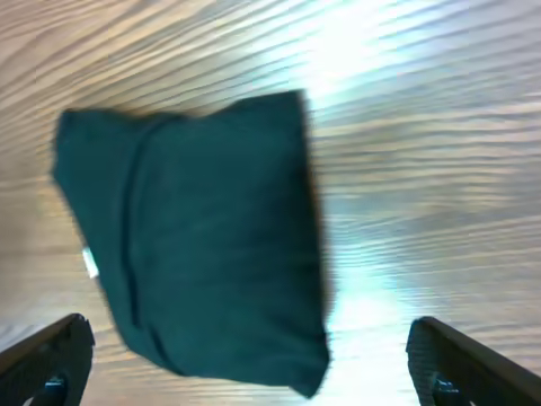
Guess how far point (154, 41) is from the lens. (Unit: inches) A rough figure will do. Tell me briefly. -> The camera sees point (154, 41) at a depth of 11 in.
I'd like to know the distance between point (512, 51) and point (493, 344). (Unit: inches) A rough figure will do. Tell me briefly. -> The distance separating point (512, 51) and point (493, 344) is roughly 8 in.
which of point (165, 374) and point (370, 178) does the camera see from farther away
Tell me briefly. -> Checking point (165, 374) against point (370, 178), the farther from the camera turns out to be point (165, 374).
Distance from point (165, 374) to point (390, 108)? (Unit: inches) A rough figure will do. Tell me briefly. -> distance from point (390, 108) to point (165, 374) is roughly 13 in
